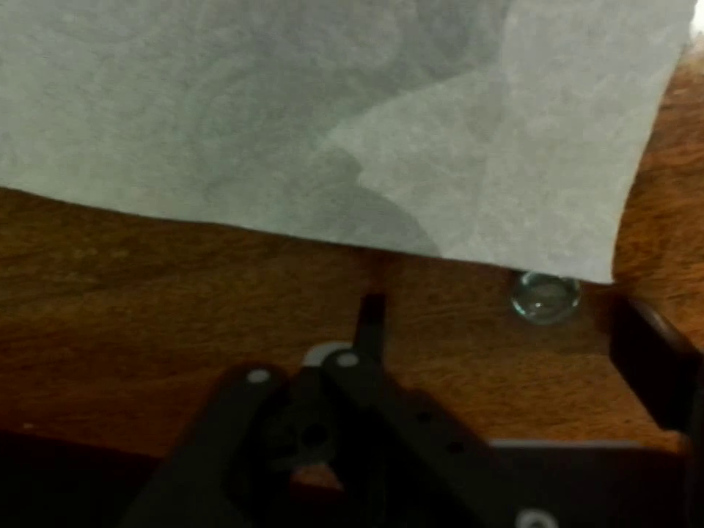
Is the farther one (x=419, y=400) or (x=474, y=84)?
(x=474, y=84)

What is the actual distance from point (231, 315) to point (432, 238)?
0.071m

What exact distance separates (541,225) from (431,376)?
0.063 meters

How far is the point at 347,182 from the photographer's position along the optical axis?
15.1 cm

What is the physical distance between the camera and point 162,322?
18.3 cm

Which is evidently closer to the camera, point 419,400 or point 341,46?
point 419,400

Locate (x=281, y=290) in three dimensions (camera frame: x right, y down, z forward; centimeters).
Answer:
(-2.2, 0.8, 17.1)

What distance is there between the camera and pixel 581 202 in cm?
14.3

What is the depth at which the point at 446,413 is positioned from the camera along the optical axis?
94mm

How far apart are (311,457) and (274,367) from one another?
21 millimetres

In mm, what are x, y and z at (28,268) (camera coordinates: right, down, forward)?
(-102, 2, 181)

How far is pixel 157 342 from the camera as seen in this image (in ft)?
0.614

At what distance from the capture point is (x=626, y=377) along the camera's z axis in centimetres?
15.0

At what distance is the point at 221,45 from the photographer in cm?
13.9

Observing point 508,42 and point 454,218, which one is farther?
point 454,218

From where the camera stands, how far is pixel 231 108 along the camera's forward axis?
146 millimetres

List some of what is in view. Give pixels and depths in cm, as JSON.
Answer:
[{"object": "bead", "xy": [545, 299], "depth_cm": 15.7}, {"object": "paper", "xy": [292, 117], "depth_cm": 14.5}]

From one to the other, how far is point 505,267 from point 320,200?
5.8 centimetres
